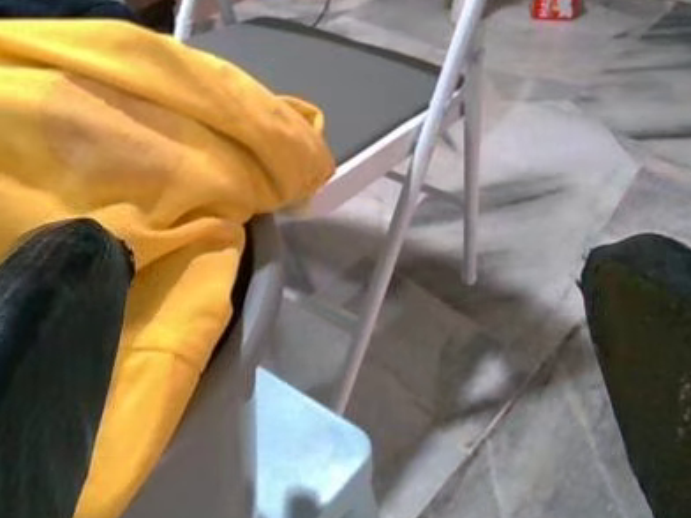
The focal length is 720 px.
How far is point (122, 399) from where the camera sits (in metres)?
0.271

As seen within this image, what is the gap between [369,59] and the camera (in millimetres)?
941

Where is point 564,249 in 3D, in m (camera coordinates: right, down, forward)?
(0.385, -0.017, 1.270)

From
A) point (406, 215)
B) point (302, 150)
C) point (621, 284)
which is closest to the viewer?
point (621, 284)

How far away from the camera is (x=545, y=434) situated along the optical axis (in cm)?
97.3

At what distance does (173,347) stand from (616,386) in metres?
0.213

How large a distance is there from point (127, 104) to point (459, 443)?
76.0 centimetres

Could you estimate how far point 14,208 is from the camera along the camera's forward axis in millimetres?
269

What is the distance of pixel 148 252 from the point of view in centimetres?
29.5

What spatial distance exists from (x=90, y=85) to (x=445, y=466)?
0.754 metres

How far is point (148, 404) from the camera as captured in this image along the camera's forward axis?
0.271 metres

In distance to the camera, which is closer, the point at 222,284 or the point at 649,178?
the point at 222,284

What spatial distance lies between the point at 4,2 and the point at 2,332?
1.137ft

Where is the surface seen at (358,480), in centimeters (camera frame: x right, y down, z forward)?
(1.1, 19.5, 63.3)

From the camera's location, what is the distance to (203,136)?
329 millimetres

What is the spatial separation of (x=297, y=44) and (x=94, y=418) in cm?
93.0

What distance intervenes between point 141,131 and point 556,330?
92.6cm

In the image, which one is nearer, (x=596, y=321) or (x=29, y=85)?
(x=596, y=321)

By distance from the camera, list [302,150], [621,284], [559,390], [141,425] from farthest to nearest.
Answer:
1. [559,390]
2. [302,150]
3. [141,425]
4. [621,284]

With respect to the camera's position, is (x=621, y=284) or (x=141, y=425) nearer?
(x=621, y=284)

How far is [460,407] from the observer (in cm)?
100.4

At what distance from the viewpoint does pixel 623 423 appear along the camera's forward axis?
0.309ft

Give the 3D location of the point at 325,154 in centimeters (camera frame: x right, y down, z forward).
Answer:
(-1.1, -5.7, 38.9)
